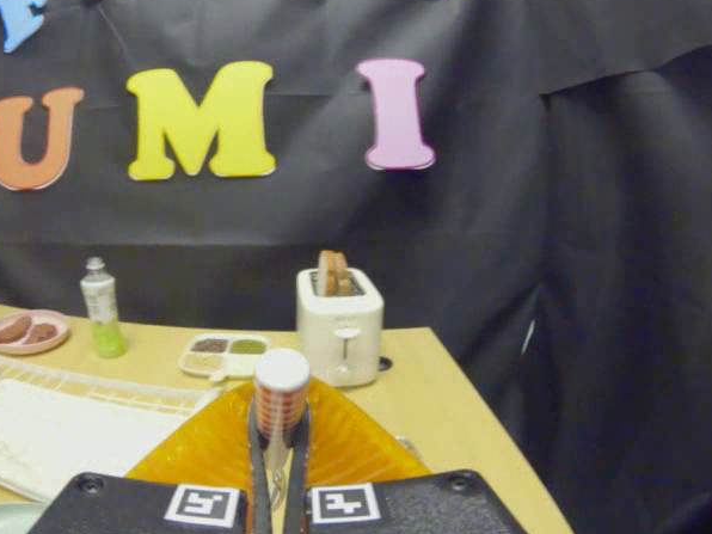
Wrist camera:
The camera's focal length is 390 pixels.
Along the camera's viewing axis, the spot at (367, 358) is 59.1 cm out.
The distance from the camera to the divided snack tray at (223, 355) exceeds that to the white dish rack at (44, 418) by 27.6 cm.
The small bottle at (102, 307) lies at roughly 56.7 cm from the camera.
